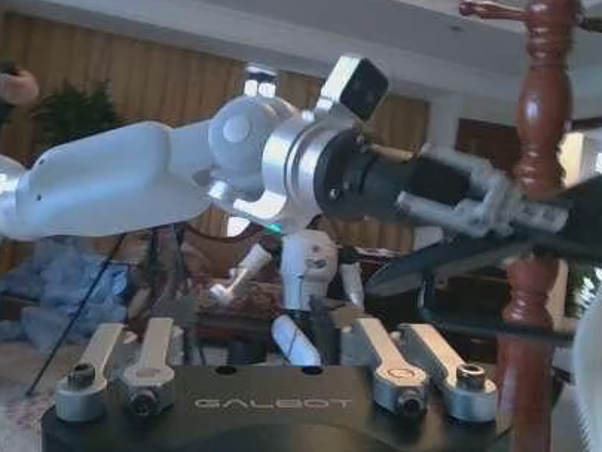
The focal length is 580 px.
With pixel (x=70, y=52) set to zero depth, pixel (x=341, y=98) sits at -417.1 centimetres.
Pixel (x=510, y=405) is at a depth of 96.6 centimetres.
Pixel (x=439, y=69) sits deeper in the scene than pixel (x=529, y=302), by 412.9 centimetres.
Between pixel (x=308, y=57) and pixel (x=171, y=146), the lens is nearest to pixel (x=171, y=146).
